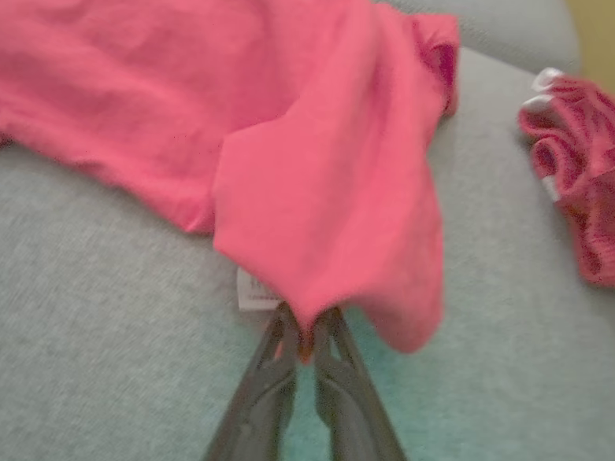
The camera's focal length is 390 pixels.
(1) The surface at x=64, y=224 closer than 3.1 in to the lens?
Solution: no
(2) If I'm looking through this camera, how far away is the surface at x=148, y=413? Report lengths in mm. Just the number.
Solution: 122
